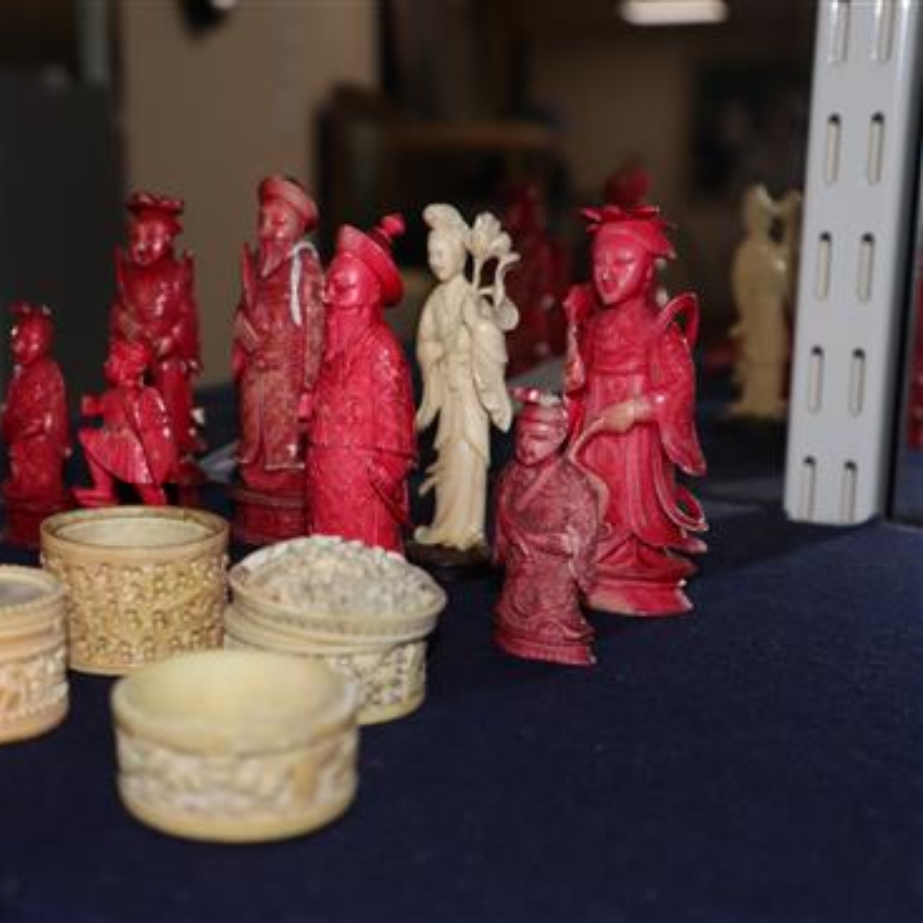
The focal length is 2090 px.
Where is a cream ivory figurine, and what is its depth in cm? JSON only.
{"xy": [464, 373], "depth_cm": 58.9}
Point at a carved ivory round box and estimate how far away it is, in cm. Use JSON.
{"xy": [235, 745], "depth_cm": 43.1}
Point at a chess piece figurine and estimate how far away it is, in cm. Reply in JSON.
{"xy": [635, 413], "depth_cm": 55.9}
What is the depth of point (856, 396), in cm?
64.9
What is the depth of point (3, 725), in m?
0.478
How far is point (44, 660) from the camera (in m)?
0.483
